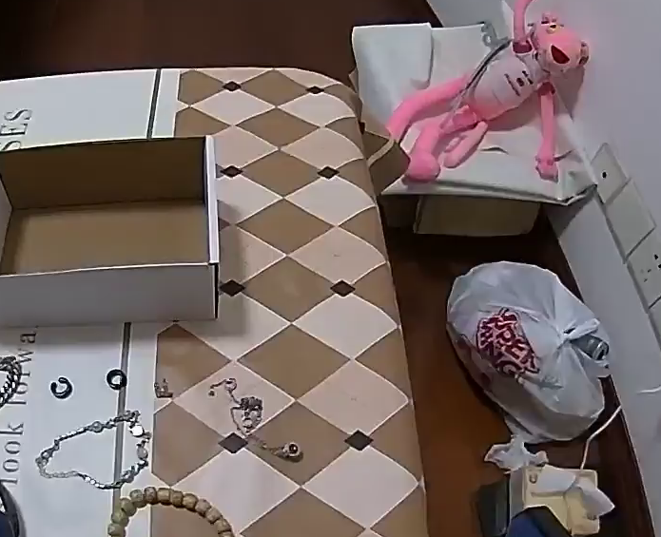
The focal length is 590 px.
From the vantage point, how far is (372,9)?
1.560 m

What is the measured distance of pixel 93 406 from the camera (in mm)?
365

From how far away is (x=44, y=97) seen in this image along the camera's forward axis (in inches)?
20.95

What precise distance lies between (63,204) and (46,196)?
0.018 m

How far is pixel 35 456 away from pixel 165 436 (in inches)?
3.54

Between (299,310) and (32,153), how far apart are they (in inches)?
9.44

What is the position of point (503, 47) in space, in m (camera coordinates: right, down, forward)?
(0.305, -0.386, 0.941)

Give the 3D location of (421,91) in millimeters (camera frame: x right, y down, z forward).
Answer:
(164, -312, 995)

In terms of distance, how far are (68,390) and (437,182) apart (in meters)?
0.652

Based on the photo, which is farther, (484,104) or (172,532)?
(484,104)

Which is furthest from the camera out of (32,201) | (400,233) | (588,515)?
(400,233)

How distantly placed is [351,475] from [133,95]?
1.360ft

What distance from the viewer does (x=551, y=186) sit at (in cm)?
93.5

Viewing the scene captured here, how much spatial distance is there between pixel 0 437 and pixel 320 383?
226 millimetres

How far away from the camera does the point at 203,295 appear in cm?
38.9

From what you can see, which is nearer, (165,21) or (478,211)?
(478,211)

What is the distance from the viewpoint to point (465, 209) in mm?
944

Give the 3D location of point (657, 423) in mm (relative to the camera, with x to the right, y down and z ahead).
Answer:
(495, 211, 756)

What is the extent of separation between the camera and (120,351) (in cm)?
39.1

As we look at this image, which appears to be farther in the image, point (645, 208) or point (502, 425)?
point (502, 425)

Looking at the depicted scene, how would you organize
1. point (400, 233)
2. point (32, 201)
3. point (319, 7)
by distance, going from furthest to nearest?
point (319, 7) → point (400, 233) → point (32, 201)

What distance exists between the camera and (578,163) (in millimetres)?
909

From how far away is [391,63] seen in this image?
1.047 meters
